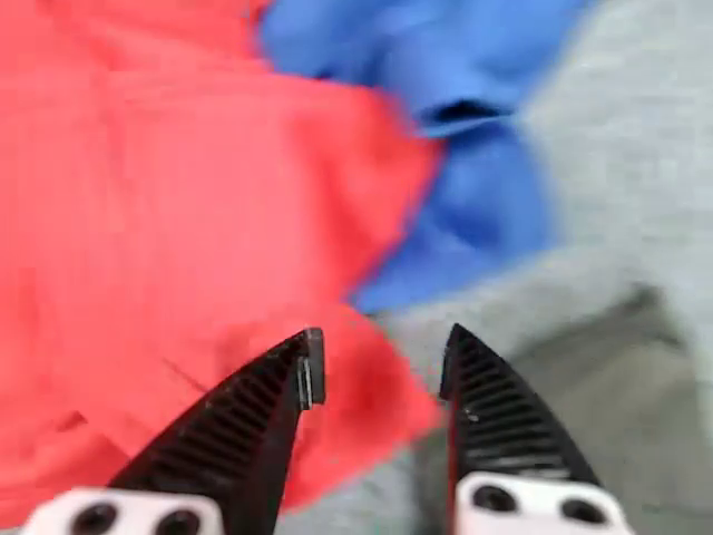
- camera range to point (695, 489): 20.5 cm.
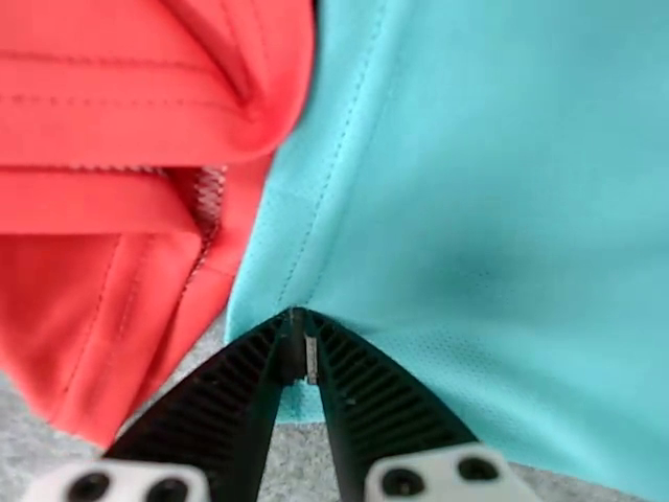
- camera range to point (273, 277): 11.5 cm.
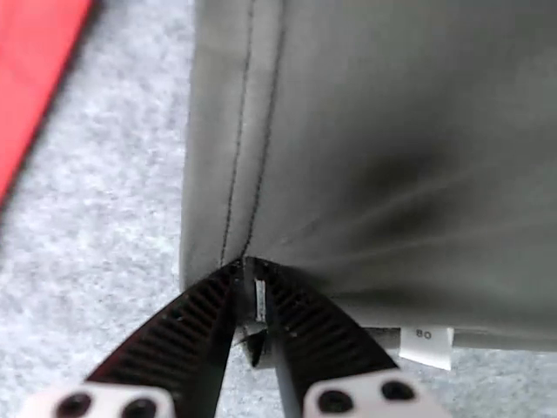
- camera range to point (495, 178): 11.2 cm.
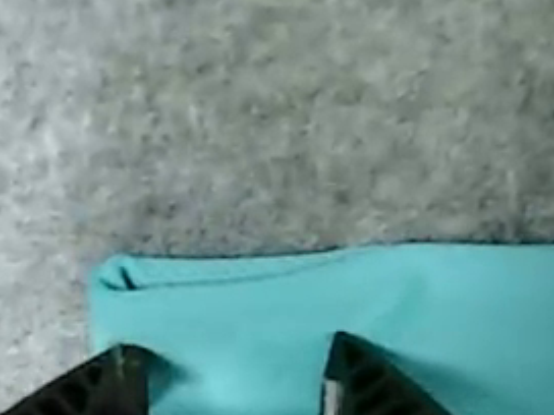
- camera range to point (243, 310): 12.1 cm.
